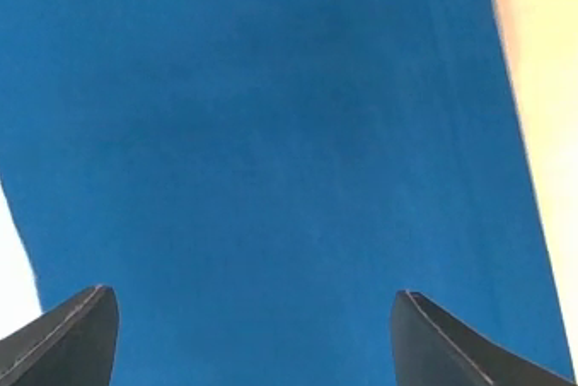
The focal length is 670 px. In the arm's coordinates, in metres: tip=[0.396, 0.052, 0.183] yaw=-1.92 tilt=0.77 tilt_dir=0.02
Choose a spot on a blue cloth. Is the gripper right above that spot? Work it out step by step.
Blue cloth: pixel (234, 94)
Going straight down, the gripper lands at: (377, 205)
Error right in the picture ≈ -0.068 m
Error up in the picture ≈ 0.050 m
Picture right, in the arm's axes = (cos(yaw), sin(yaw)) = (cos(-1.92), sin(-1.92)) = (-0.342, -0.940)
Picture up, in the arm's axes = (-sin(yaw), cos(yaw)) = (0.940, -0.342)
Move = error right × picture right + error up × picture up = -0.068 × (-0.342, -0.940) + 0.050 × (0.940, -0.342) = (0.070, 0.047) m
New position = tip + move = (0.396, 0.052) + (0.070, 0.047) = (0.466, 0.099) m
Distance to move = √(0.070² + 0.047²) = 0.084 m
Lined up (within 0.02 m)? 0.084 ≥ 0.02, so no
